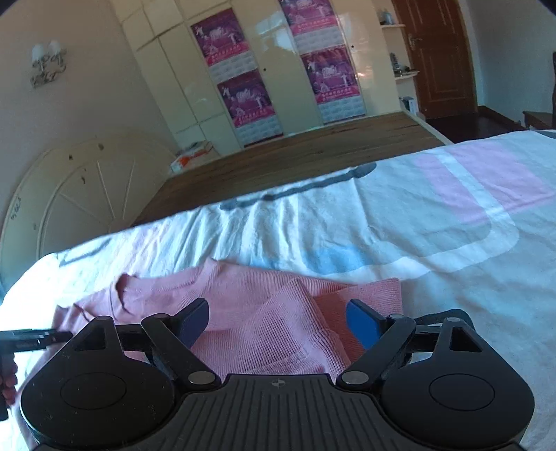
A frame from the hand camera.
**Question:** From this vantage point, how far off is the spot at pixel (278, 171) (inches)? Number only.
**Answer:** 53

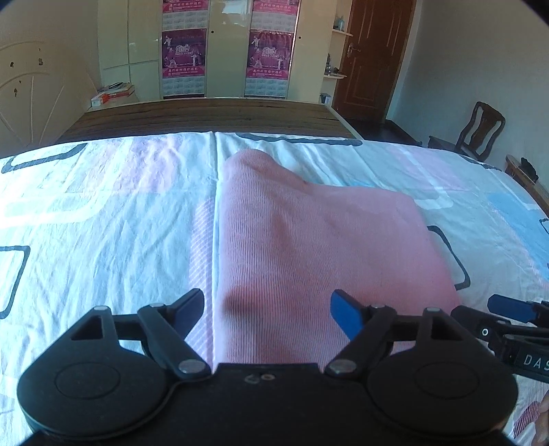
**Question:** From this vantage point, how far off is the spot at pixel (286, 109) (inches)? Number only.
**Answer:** 63

